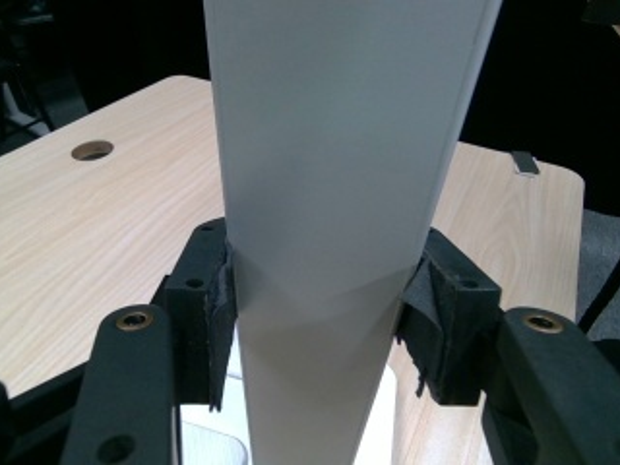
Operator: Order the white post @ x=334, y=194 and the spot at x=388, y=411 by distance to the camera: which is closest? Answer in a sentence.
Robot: Between the spot at x=388, y=411 and the white post @ x=334, y=194, the nearer to the camera turns out to be the white post @ x=334, y=194.
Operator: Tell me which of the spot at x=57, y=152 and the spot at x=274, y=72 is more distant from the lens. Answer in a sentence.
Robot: Of the spot at x=57, y=152 and the spot at x=274, y=72, the one sitting further away is the spot at x=57, y=152.
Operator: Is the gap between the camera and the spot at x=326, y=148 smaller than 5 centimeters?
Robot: No.
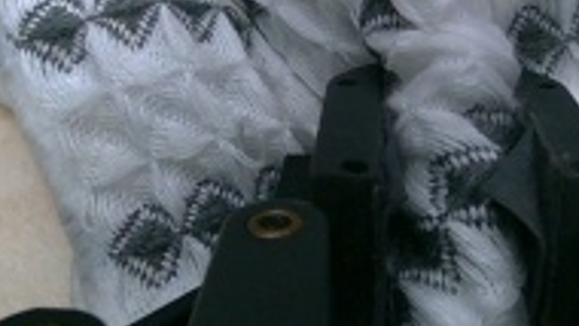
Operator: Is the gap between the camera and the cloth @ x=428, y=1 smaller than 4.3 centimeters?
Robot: No.
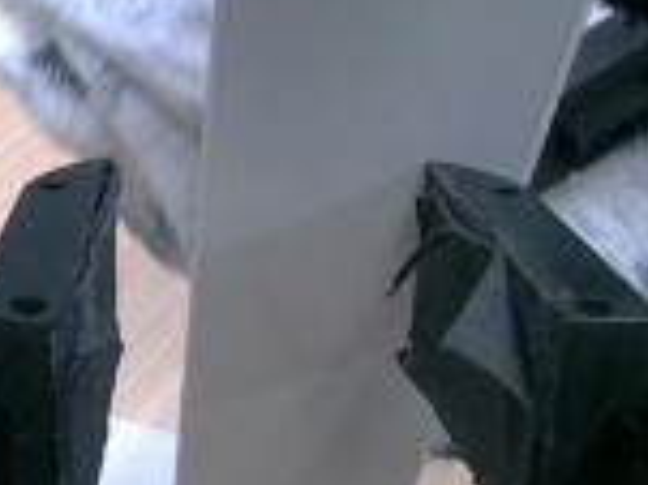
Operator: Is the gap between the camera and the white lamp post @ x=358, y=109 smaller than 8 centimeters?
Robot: No.
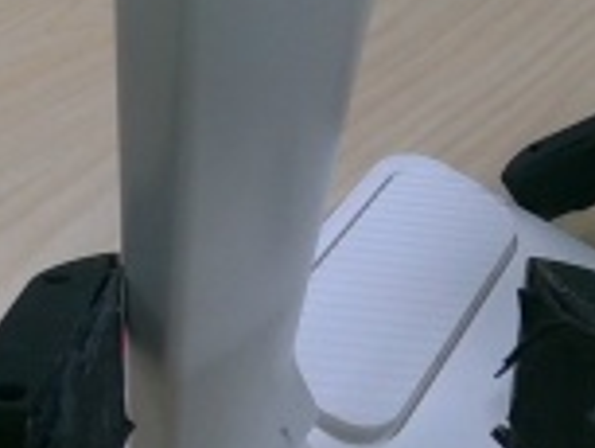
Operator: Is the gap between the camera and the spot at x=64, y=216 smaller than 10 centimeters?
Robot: No.
